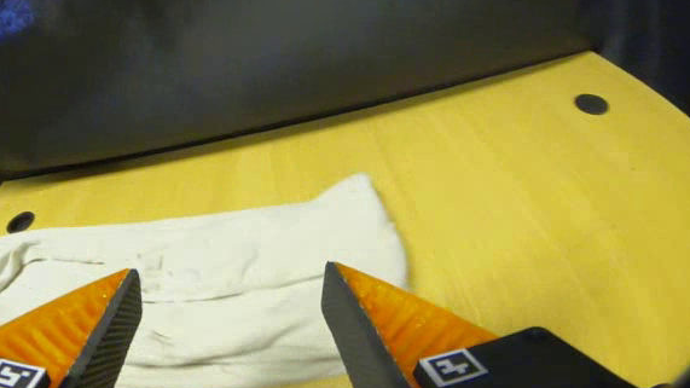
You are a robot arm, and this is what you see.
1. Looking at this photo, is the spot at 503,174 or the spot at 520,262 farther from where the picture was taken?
the spot at 503,174
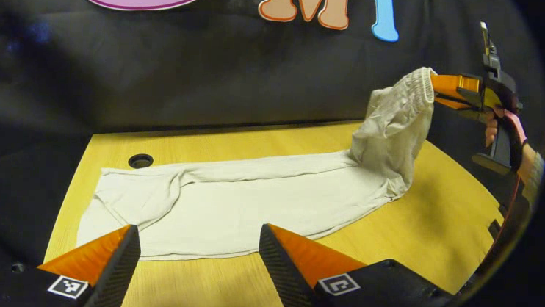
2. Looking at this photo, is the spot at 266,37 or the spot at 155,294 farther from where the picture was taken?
the spot at 266,37
